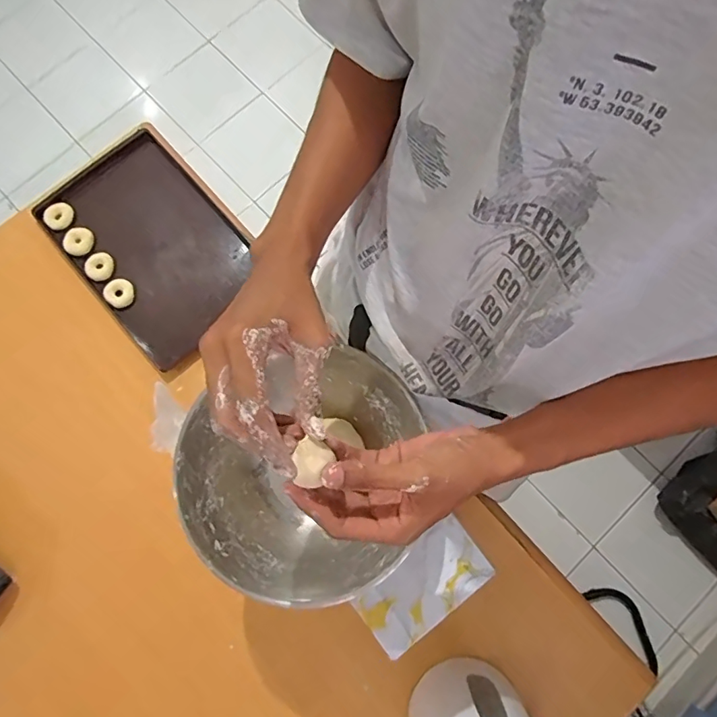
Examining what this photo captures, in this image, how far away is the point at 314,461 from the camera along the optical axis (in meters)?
0.33

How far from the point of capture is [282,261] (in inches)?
13.69

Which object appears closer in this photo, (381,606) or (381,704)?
(381,606)

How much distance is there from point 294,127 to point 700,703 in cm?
203.9

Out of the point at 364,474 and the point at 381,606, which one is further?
the point at 381,606

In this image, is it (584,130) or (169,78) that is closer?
(584,130)

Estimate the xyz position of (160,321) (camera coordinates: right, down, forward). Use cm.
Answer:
(-32.1, -6.0, 78.4)

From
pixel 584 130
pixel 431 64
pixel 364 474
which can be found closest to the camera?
pixel 584 130

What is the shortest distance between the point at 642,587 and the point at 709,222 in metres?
1.45

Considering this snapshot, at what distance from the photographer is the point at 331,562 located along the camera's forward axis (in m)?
0.53

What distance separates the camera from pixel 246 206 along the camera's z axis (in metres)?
1.59

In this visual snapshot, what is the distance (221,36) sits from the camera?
170.1 cm

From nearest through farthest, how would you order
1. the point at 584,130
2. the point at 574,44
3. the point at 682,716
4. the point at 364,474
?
the point at 574,44 → the point at 584,130 → the point at 364,474 → the point at 682,716

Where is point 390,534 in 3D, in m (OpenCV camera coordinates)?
(0.023, 0.125, 0.344)

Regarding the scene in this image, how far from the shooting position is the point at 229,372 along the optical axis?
12.35 inches

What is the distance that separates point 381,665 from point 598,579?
81.1 cm

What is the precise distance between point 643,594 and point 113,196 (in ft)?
5.17

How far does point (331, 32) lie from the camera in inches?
15.61

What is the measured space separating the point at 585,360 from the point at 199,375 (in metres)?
0.61

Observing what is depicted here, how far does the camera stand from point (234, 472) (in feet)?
1.86

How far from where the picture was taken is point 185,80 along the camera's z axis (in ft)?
5.43

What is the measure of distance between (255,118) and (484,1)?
1.68 metres

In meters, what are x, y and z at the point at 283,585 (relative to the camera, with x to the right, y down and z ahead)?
(-0.077, 0.233, 0.499)
